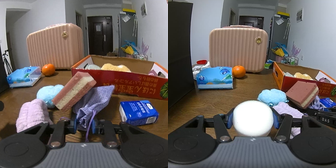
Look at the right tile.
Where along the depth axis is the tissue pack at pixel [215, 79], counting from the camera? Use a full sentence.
The tissue pack at pixel [215, 79] is at a depth of 12.4 in.

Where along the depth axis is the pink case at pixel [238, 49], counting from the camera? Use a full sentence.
The pink case at pixel [238, 49] is at a depth of 17.8 in.

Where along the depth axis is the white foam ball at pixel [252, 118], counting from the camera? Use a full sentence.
The white foam ball at pixel [252, 118] is at a depth of 4.2 in.

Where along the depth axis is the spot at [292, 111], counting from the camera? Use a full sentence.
The spot at [292, 111] is at a depth of 7.6 in.

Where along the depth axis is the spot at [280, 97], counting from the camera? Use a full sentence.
The spot at [280, 97] is at a depth of 10.3 in.

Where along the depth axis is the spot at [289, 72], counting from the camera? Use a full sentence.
The spot at [289, 72] is at a depth of 21.4 in.

